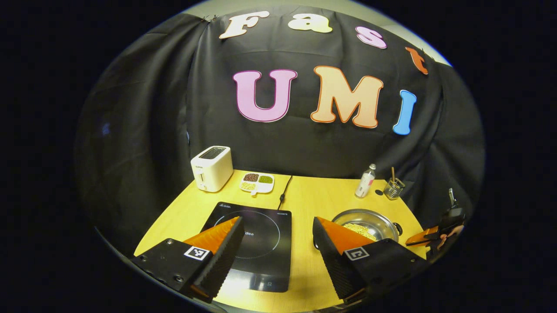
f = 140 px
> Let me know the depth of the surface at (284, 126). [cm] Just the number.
59.2
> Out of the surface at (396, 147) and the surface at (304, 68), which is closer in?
surface at (304, 68)
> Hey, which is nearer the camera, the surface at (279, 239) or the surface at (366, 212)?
surface at (279, 239)
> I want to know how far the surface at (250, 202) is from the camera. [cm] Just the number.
51.0
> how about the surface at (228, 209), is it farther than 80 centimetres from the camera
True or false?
false
